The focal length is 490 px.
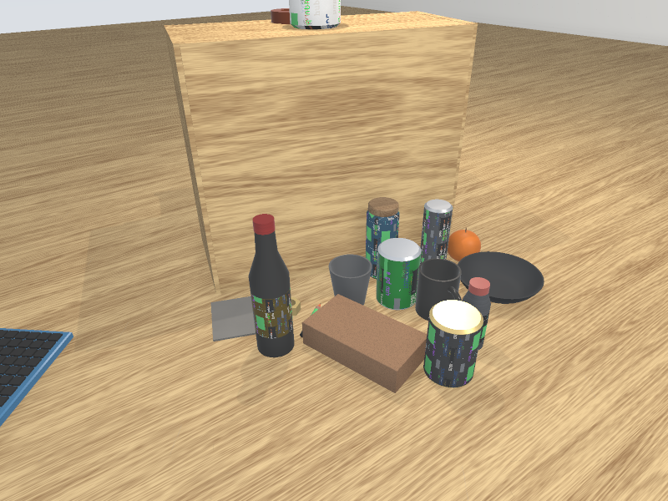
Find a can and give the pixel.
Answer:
(397, 273)

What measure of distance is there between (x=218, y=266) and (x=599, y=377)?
2.109 ft

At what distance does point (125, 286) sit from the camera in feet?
3.084

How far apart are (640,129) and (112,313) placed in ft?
5.759

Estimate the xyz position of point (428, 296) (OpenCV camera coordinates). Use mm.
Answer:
(158, 77, 818)

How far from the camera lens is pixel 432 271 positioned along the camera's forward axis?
34.03 inches

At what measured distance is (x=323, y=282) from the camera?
0.943 m

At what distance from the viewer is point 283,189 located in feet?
2.800

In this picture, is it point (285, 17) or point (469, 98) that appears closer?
point (285, 17)

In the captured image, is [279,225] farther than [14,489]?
Yes

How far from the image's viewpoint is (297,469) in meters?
0.604

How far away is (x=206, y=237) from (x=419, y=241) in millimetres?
433

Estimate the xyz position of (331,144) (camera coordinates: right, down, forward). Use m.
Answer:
(-0.004, -0.183, 0.842)

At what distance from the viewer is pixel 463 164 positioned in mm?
1444

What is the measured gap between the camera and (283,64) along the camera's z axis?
2.458 feet

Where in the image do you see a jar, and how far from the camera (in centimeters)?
[380, 226], 88.1 centimeters

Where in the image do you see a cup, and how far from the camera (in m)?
(351, 269), 0.892 m

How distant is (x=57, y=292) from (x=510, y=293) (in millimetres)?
848

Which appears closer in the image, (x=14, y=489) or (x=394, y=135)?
(x=14, y=489)

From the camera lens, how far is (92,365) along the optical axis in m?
0.762
